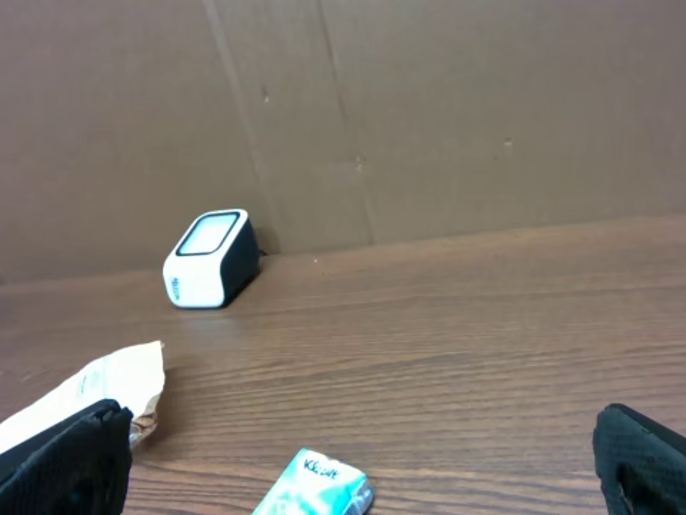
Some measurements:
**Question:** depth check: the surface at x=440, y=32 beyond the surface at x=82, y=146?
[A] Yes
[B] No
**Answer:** B

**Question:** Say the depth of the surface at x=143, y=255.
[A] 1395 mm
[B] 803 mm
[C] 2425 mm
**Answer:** B

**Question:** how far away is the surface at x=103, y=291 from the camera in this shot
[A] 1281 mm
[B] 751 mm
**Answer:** B

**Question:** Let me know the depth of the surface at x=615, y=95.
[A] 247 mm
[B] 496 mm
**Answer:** B

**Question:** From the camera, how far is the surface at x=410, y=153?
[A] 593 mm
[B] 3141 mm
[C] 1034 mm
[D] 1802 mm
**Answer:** A

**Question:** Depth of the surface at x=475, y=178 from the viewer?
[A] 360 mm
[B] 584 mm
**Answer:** B

